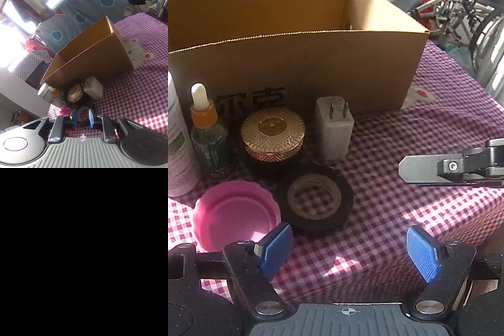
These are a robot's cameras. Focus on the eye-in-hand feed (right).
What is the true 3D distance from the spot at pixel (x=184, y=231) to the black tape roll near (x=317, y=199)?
11.5 cm

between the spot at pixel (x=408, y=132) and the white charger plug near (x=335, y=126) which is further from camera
the spot at pixel (x=408, y=132)

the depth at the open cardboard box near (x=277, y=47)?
19.6 cm

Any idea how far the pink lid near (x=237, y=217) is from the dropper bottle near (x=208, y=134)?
6.8 cm

